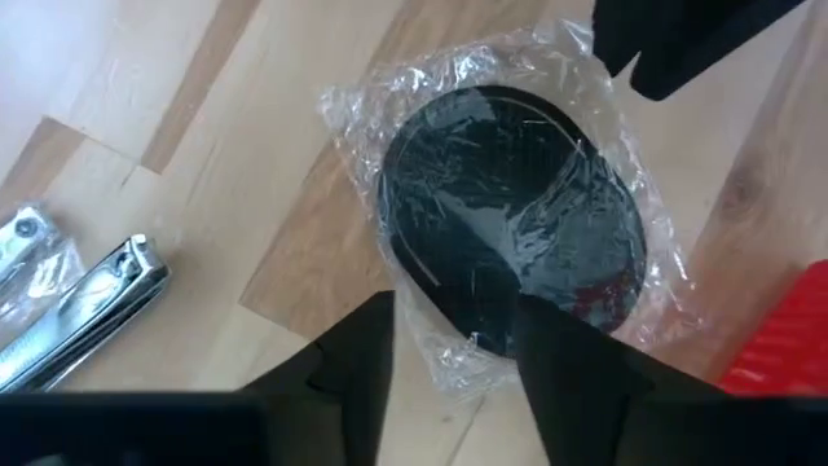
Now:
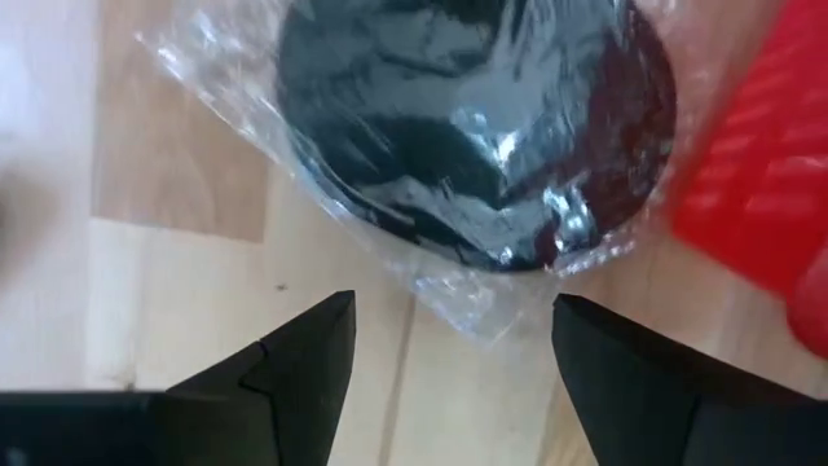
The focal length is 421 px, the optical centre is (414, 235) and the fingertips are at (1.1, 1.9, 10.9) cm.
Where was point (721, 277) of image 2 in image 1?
out of view
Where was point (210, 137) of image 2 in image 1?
[351, 276]
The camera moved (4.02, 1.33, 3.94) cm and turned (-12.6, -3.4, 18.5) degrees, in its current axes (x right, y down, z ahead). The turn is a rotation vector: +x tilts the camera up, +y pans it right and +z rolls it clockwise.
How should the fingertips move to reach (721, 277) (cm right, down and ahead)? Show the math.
Match in image 1: out of view, so can't triangulate
Depth ≈ 11.5 cm
Right of the camera = (x - centre x) * depth / focal length = (721 - 414) * 11.5 / 421 = 8.4 cm
Down from the camera = (y - centre y) * depth / focal length = (277 - 235) * 11.5 / 421 = 1.1 cm
Offset = (right, down, depth) - fingertips = (8.4, 1.1, 11.5) - (1.1, 1.9, 10.9) = (7.3, -0.8, 0.6) cm
Between the fingers? no
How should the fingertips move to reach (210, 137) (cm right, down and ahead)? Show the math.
Match in image 1: (351, 276)
Lens distortion: small
With the camera's turn undone = (351, 276) rotated by (12.6, 3.4, -18.5) degrees = (377, 198)
Parallax in x = 377 - 210 = 167 px
Pixels from centre = 377 - 414 = -37 px
Depth = (focal length * move right - pixels from centre * move ahead) / parallax = (421 * 4.02 - (-37) * 3.94) / 167 = (1692.42 - (-145.78)) / 167 = 1838.2 / 167 = 11.0 cm
Right of the camera = (x - centre x) * depth / focal length = (210 - 414) * 11.0 / 421 = -5.3 cm
Down from the camera = (y - centre y) * depth / focal length = (137 - 235) * 11.0 / 421 = -2.6 cm
Offset = (right, down, depth) - fingertips = (-5.3, -2.6, 11.0) - (1.1, 1.9, 10.9) = (-6.4, -4.5, 0.1) cm
Between the fingers? no
